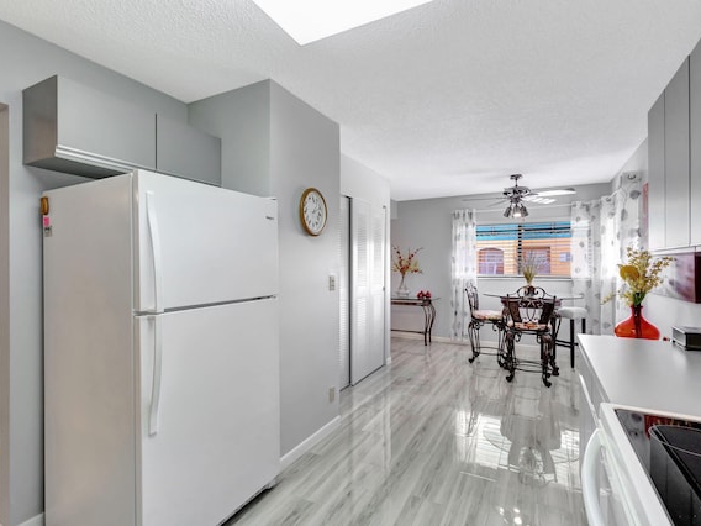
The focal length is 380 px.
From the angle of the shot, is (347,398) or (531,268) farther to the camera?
(531,268)

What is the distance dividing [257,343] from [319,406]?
1051 millimetres

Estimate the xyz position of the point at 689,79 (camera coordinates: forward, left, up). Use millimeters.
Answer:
(1785, -1568, 850)

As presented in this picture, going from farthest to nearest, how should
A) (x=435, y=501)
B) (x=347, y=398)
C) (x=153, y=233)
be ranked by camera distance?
(x=347, y=398) > (x=435, y=501) > (x=153, y=233)

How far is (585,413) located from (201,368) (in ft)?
6.29

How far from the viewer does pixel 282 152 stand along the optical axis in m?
2.48

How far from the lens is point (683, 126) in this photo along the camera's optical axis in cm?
185

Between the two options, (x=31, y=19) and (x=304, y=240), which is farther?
(x=304, y=240)

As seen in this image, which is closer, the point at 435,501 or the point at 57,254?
the point at 57,254

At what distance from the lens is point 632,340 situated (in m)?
2.15

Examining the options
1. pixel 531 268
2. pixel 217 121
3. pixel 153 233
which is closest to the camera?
pixel 153 233

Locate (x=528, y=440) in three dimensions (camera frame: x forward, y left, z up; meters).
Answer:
(2.92, -1.36, -1.36)

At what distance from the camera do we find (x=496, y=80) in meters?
2.39

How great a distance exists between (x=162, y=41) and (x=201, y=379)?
174 centimetres

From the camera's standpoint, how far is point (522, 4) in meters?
1.69

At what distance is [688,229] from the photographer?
1766mm

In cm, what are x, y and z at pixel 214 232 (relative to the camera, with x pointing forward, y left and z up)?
(183, 67, 15)

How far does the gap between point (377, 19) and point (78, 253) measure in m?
1.76

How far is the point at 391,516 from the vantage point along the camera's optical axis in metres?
2.03

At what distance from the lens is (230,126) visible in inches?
99.6

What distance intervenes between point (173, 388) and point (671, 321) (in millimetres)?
3318

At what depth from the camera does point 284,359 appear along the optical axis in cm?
249

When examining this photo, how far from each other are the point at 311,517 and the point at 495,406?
224cm
